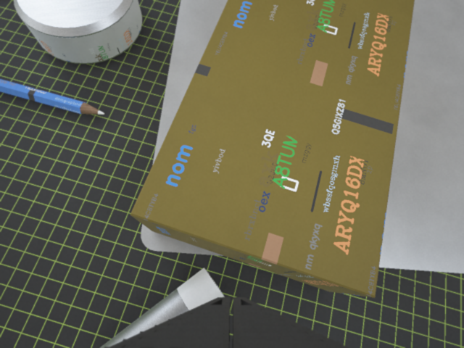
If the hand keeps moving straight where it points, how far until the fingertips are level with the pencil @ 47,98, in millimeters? I'd say 119 mm.
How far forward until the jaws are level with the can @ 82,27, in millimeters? It's 117 mm.
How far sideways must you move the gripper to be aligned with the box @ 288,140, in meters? 0.03 m right.
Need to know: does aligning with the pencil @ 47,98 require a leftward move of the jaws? yes
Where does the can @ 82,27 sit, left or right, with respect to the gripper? It's left for the can @ 82,27.
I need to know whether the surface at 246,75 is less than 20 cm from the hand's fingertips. yes
